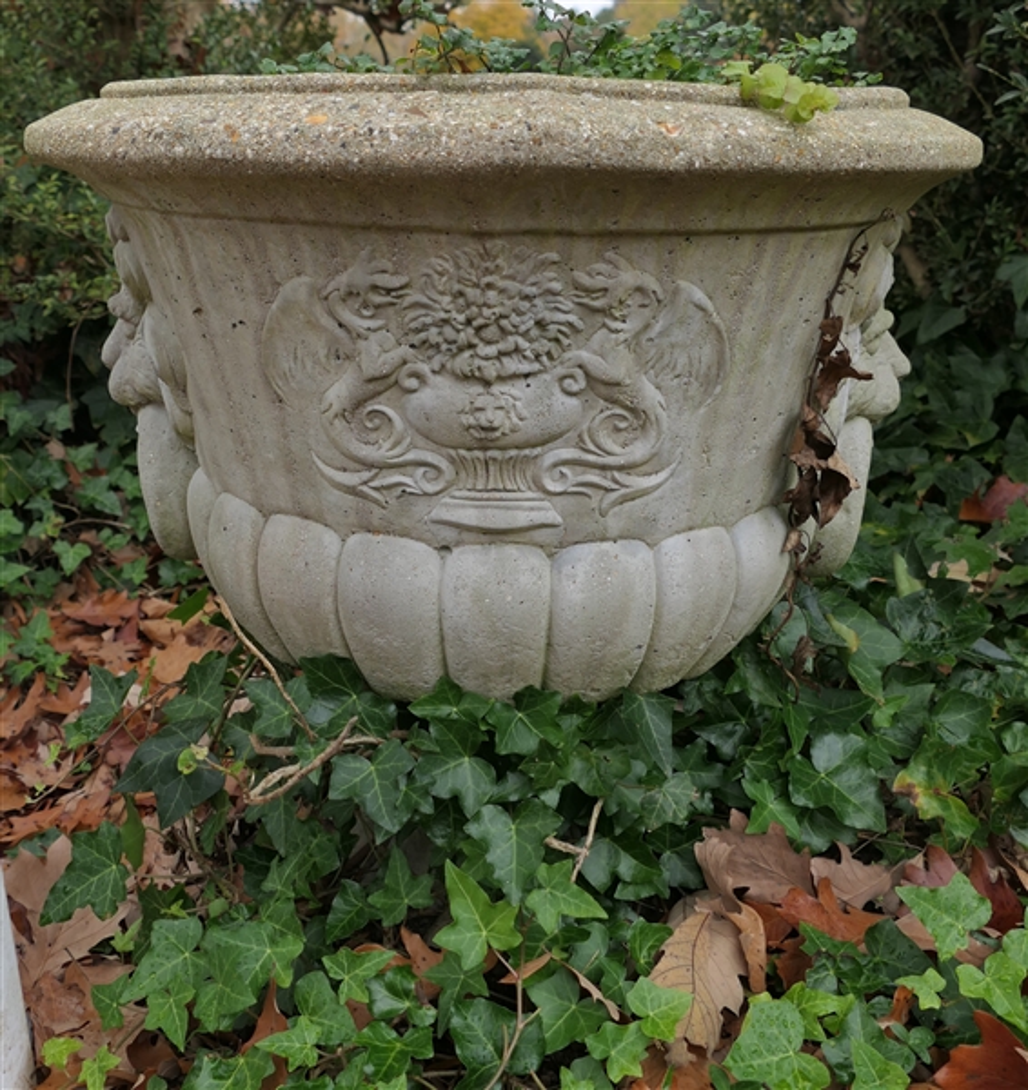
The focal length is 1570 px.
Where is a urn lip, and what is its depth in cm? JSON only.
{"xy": [484, 131], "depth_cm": 86.2}
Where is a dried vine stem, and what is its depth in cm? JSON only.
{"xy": [820, 438], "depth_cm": 105.7}
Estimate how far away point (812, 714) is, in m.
1.196
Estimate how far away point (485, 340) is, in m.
0.954
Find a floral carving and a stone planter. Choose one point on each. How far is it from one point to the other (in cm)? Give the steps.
Floral carving: pixel (493, 378), depth ≈ 96.2 cm
Stone planter: pixel (491, 353), depth ≈ 95.6 cm
Offset in the image plane ≈ 1.5 cm
Depth offset = 96.2 - 95.6 = 0.6 cm
Total distance = √(offset in the image plane² + depth offset²) = √(1.5² + 0.6²) = 1.6 cm
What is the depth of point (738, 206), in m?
0.930
